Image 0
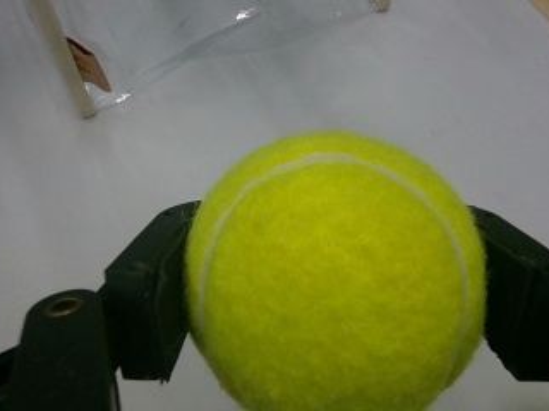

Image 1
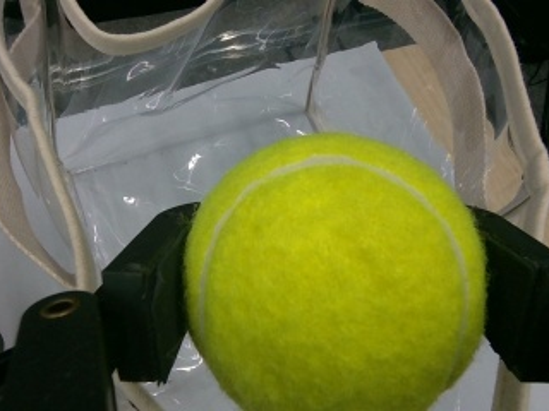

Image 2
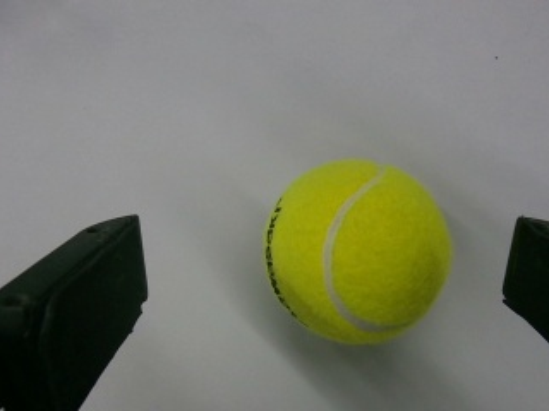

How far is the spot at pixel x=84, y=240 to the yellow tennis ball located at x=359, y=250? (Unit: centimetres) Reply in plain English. Taking depth into account, the spot at pixel x=84, y=240 and the yellow tennis ball located at x=359, y=250 are 6.9 cm apart.
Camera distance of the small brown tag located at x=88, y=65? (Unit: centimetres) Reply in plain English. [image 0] The distance between the lens and the small brown tag located at x=88, y=65 is 20.9 cm.
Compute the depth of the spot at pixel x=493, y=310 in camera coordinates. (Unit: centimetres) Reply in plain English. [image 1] The spot at pixel x=493, y=310 has a depth from the camera of 7.8 cm.
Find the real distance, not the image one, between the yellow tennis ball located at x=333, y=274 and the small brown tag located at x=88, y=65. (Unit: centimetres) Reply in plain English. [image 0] The actual distance between the yellow tennis ball located at x=333, y=274 and the small brown tag located at x=88, y=65 is close to 20.6 cm.
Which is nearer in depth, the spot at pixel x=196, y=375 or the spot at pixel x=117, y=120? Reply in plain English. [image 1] The nearer to the camera, of the spot at pixel x=196, y=375 and the spot at pixel x=117, y=120, is the spot at pixel x=196, y=375.
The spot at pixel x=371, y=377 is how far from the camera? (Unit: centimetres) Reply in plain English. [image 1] The distance from the camera to the spot at pixel x=371, y=377 is 6.2 cm.
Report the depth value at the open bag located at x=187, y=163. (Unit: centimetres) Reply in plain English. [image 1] The picture puts the open bag located at x=187, y=163 at a depth of 35.2 cm.
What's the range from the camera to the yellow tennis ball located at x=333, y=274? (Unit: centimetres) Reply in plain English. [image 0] The yellow tennis ball located at x=333, y=274 sits 6.0 cm from the camera.
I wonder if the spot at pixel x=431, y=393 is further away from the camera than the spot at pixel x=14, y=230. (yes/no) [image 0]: no
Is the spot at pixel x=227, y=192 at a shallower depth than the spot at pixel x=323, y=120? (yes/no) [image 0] yes
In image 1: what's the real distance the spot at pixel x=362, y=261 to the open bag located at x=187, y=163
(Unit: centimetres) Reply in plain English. The spot at pixel x=362, y=261 and the open bag located at x=187, y=163 are 30.9 cm apart.
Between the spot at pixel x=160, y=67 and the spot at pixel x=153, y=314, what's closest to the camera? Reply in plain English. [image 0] Checking the spot at pixel x=160, y=67 against the spot at pixel x=153, y=314, the one with less depth is the spot at pixel x=153, y=314.
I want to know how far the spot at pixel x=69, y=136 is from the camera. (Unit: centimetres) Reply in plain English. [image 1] The distance between the lens and the spot at pixel x=69, y=136 is 35.0 cm.
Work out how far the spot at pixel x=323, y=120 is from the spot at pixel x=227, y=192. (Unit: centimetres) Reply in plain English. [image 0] The 3D distance between the spot at pixel x=323, y=120 and the spot at pixel x=227, y=192 comes to 18.6 cm.
